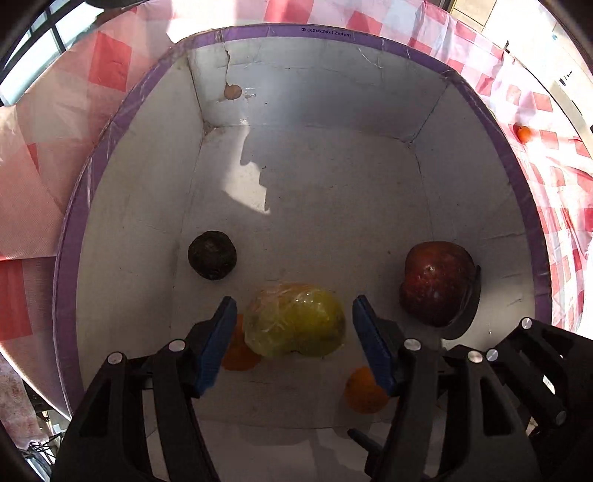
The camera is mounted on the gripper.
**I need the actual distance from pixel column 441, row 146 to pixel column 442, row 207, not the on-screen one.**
6.1cm.

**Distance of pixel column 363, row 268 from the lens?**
18.6cm.

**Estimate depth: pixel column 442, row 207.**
18.6cm.

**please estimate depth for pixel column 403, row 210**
20.4cm.

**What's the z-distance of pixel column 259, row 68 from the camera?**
15.8cm.

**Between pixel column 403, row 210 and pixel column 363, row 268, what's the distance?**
7.4cm.

